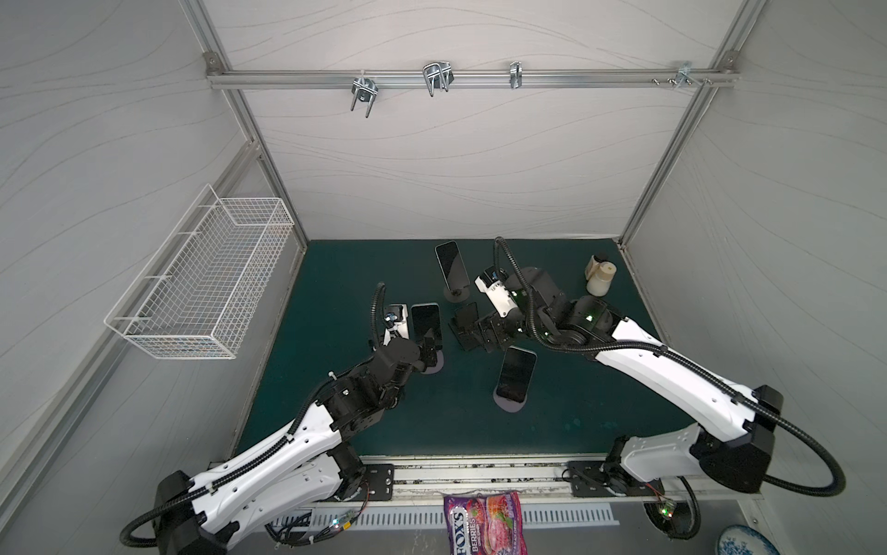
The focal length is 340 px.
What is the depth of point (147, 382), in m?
0.613
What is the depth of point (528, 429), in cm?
82.8
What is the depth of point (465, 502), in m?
0.708
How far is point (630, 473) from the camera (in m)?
0.635
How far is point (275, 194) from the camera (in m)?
1.076
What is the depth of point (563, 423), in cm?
83.5
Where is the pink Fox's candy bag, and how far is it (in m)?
(494, 524), 0.678 m
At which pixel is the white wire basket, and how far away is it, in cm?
(198, 292), 69.6 cm
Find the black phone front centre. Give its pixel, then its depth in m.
(518, 380), 0.786 m
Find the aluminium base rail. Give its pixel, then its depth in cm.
(535, 482), 76.4 cm
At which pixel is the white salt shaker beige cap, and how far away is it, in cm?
(599, 285), 106.3 cm
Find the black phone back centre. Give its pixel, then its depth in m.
(451, 258), 1.039 m
